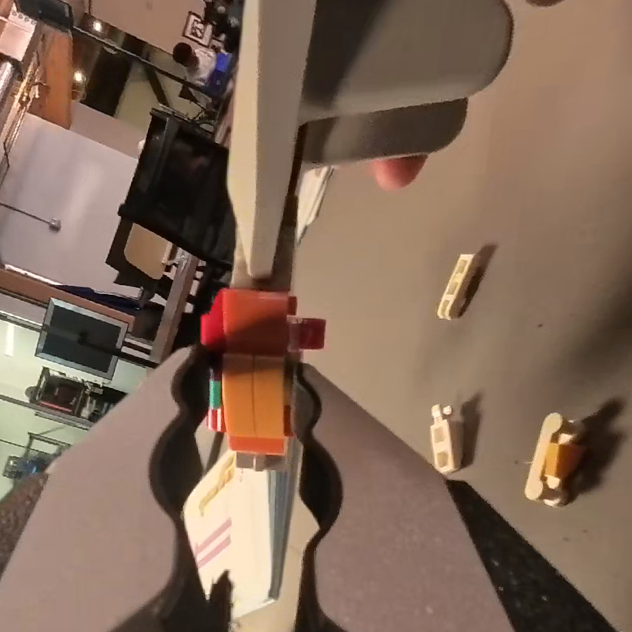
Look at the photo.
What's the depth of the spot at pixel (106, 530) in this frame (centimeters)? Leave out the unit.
7.5

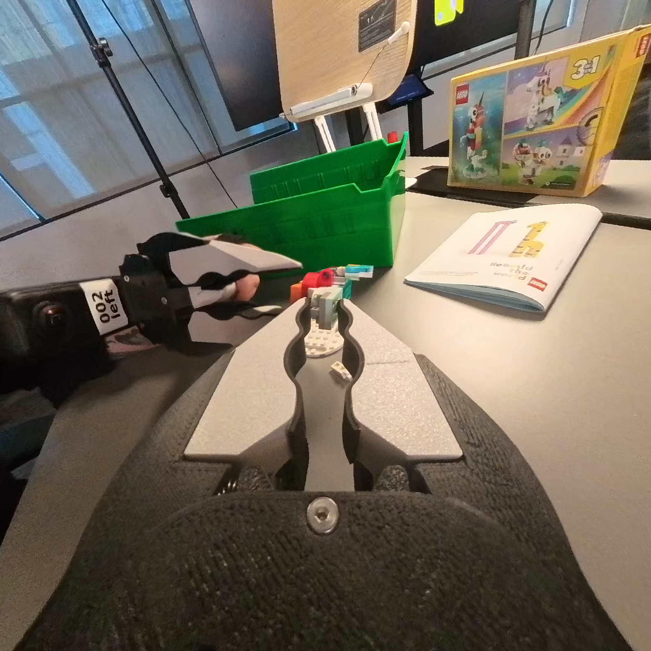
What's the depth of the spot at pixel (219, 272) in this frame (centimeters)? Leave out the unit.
18.3

